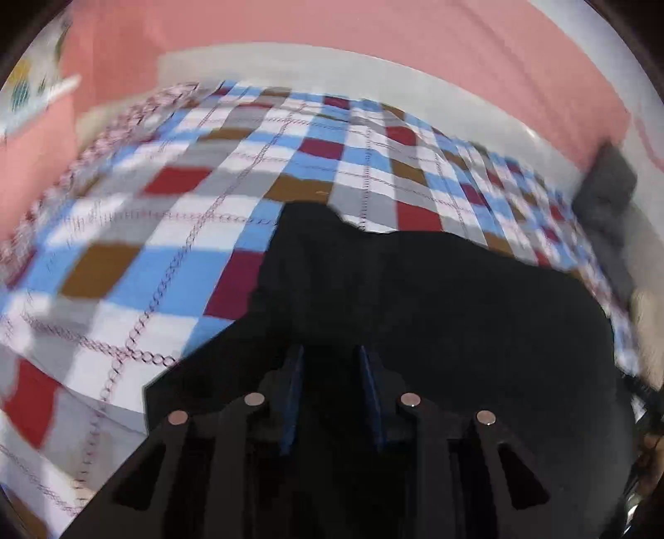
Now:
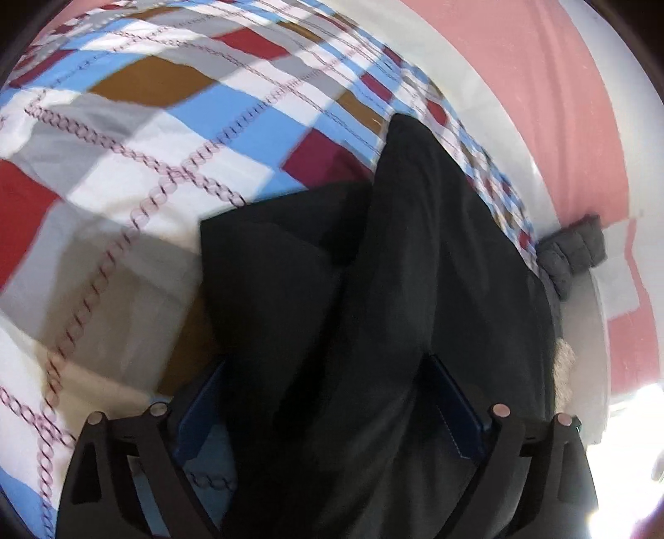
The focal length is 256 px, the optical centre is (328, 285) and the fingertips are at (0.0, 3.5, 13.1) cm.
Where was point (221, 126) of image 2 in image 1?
[151, 293]
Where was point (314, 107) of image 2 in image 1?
[237, 222]
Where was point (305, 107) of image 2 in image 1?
[226, 228]
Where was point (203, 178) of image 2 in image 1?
[140, 353]
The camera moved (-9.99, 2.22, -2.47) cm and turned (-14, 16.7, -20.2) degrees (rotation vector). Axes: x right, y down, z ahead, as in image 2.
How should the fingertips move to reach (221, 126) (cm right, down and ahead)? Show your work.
Same point in image 1: (151, 293)
Lens distortion: too large to triangulate
Depth ≈ 13.6 cm
Right of the camera ≈ -7.2 cm
Down from the camera ≈ -10.6 cm
Offset = (right, down, depth) − fingertips = (-7.2, -10.6, 13.6) − (0.0, 3.5, 13.1) = (-7.2, -14.1, 0.5) cm
Is that point where the fingertips would close? no
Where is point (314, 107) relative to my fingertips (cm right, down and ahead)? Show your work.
Same point in image 1: (237, 222)
Lens distortion: significant, but it mostly cancels in the depth
With the camera's turn undone = (237, 222) rotated by (14, -16.7, 20.2) degrees = (174, 81)
Shift in x = 174 − 314 = -140 px
Pixels from centre = 174 − 328 = -154 px
Depth = (focal length × move right − pixels from centre × move ahead) / shift = (256 × (-9.99) − (-154) × (-2.47)) / (-140) = (-2557.44 − 380.38) / (-140) = -2937.82 / (-140) = 21.0 cm
Right of the camera ≈ -1.4 cm
Down from the camera ≈ -17.8 cm
Offset = (right, down, depth) − fingertips = (-1.4, -17.8, 21.0) − (0.0, 3.5, 13.1) = (-1.4, -21.3, 7.9) cm
Is that point where the fingertips would close? no
